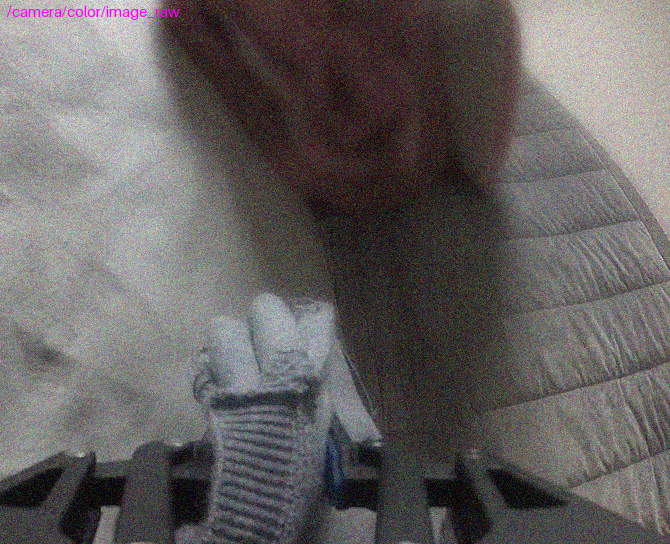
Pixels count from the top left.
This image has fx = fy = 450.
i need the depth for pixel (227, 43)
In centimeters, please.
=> 48.6cm
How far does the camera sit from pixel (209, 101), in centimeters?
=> 47.4cm
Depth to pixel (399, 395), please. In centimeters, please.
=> 61.8cm
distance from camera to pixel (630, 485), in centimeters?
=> 50.3cm
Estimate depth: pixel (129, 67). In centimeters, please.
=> 31.2cm
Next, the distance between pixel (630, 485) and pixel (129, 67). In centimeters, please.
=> 78.4cm
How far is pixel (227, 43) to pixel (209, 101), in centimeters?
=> 8.4cm
